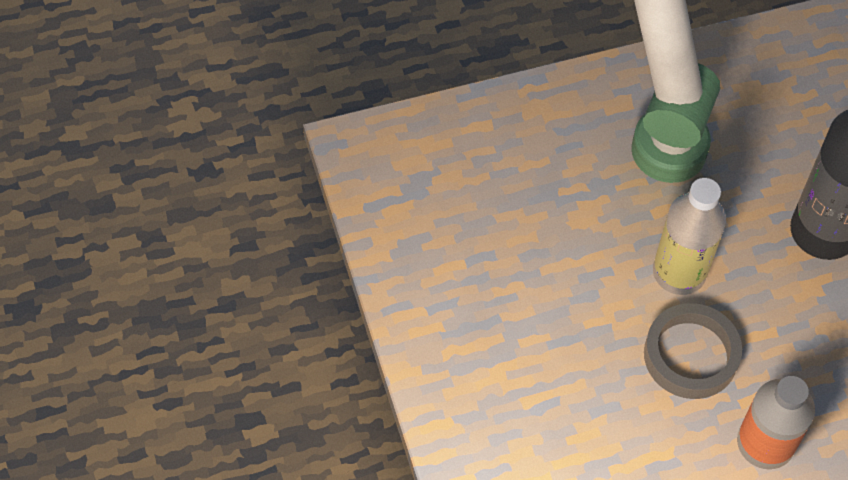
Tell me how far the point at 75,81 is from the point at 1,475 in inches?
26.20

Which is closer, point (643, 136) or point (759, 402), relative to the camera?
point (759, 402)

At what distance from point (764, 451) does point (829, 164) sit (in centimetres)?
29.7

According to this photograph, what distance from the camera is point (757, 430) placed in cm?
168.4

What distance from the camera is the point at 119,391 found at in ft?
8.063

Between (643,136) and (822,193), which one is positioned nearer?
(822,193)

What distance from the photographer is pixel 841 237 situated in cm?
181.6

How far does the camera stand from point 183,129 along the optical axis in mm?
2674

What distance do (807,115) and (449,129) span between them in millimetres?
410

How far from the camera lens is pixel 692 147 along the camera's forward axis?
1885 mm

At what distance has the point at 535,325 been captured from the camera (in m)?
1.815

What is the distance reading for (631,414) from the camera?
1.768 meters

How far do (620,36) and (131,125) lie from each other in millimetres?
798

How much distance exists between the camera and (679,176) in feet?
6.195

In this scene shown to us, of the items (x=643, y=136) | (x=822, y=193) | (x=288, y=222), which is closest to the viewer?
(x=822, y=193)

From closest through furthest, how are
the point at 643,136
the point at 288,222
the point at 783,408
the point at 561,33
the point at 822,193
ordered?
1. the point at 783,408
2. the point at 822,193
3. the point at 643,136
4. the point at 288,222
5. the point at 561,33

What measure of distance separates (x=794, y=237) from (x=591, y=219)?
22.2 cm

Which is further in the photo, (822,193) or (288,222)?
(288,222)

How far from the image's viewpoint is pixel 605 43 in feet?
9.087

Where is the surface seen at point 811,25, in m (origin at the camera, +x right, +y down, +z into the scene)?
(0.456, -0.253, 2.012)

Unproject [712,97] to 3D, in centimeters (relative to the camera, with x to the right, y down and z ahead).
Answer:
(30.8, -15.2, 182.4)

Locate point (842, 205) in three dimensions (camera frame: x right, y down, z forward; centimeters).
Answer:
(43.1, -3.6, 176.0)

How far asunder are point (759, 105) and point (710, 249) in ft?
0.899
